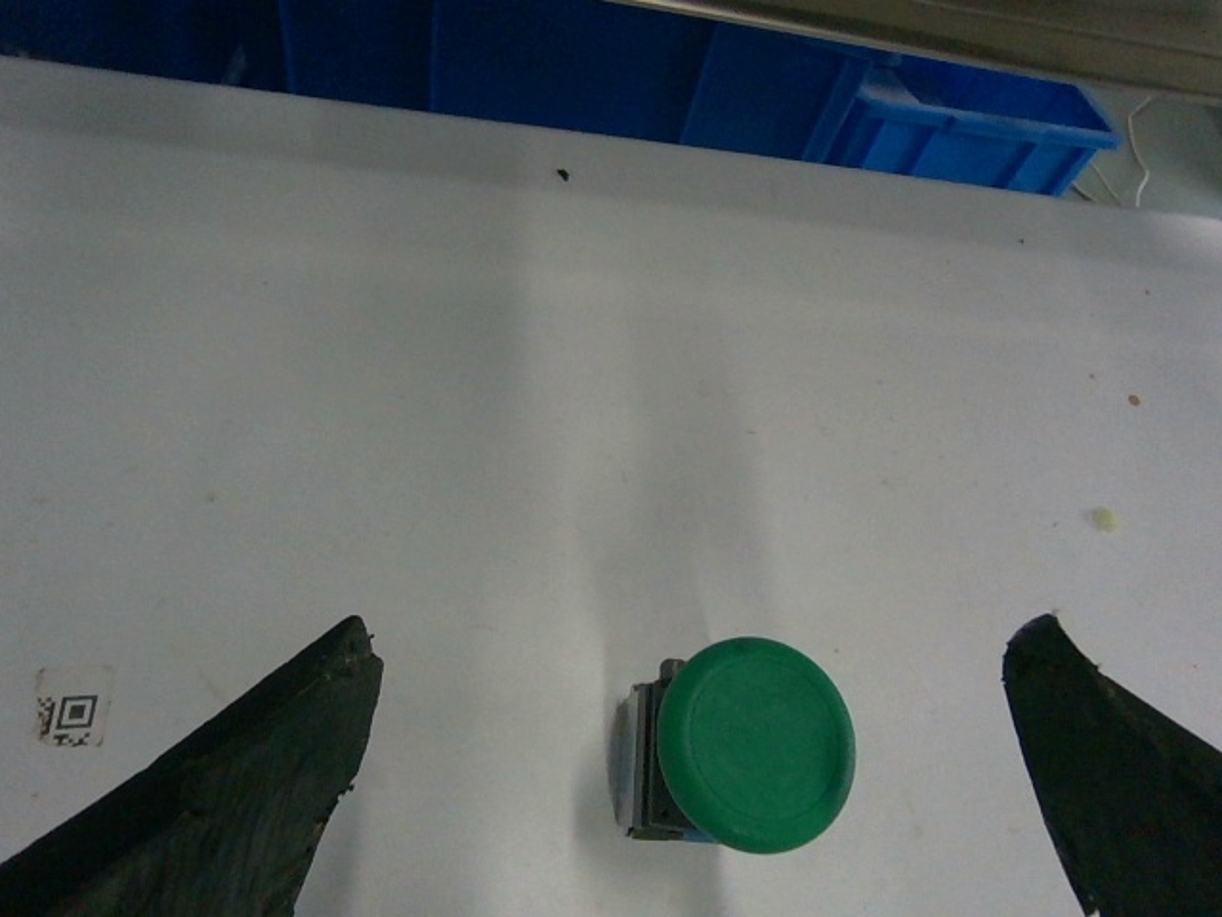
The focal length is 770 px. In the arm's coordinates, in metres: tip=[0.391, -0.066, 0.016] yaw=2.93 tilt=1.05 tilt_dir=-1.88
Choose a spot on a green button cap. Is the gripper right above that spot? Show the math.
Green button cap: pixel (764, 742)
Where the gripper would land: (585, 777)
Offset right in the image ≈ 0.023 m
Offset up in the image ≈ -0.003 m
Image right, in the arm's axes = (cos(yaw), sin(yaw)) = (cos(2.93), sin(2.93)) = (-0.978, 0.210)
Image up, in the arm's axes = (-sin(yaw), cos(yaw)) = (-0.210, -0.978)
Move = offset right · image right + offset up · image up = 0.023 · (-0.978, 0.210) + (-0.003) · (-0.210, -0.978) = (-0.022, 0.008) m
New position = tip + move = (0.391, -0.066) + (-0.022, 0.008) = (0.369, -0.058) m
Length of the move = √((-0.022)² + 0.008²) = 0.023 m
Lined up (within 0.02 m)? 0.023 ≥ 0.02, so no
